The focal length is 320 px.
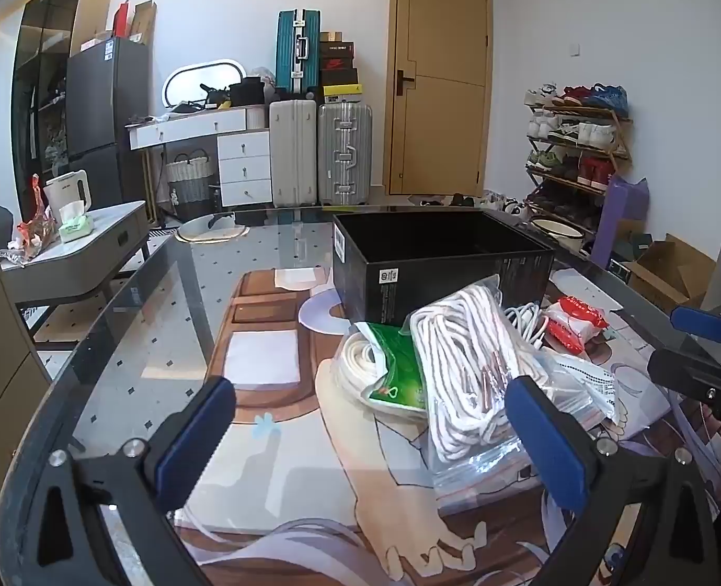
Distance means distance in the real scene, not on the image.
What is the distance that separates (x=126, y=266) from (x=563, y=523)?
5.997 feet

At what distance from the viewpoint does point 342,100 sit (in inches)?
70.75

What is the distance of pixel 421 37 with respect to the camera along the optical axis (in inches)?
74.70

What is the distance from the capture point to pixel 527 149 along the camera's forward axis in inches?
77.28

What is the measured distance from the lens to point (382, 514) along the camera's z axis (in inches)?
4.96

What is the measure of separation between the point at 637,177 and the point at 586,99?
47.5 cm

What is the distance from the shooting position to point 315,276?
344mm

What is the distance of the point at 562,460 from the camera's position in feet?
0.201

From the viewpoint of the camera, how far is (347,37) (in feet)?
6.041

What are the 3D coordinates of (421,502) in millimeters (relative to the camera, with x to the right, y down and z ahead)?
(29, 103, 132)

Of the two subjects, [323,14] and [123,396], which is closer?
[123,396]

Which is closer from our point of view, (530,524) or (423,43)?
(530,524)

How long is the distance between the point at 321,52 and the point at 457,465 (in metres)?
2.278

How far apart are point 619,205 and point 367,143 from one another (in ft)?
4.927

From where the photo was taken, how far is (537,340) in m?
0.198

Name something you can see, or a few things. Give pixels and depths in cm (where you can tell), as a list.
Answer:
- open black box [442,262]: 21.2 cm
- green packet [399,370]: 17.1 cm
- kettle [68,192]
- shoe rack [576,145]: 123.9 cm
- red-and-white tissue pack [576,320]: 22.5 cm

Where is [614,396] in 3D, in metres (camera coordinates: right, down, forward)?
(0.170, 0.072, 0.158)

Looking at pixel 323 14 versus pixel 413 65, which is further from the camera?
pixel 413 65
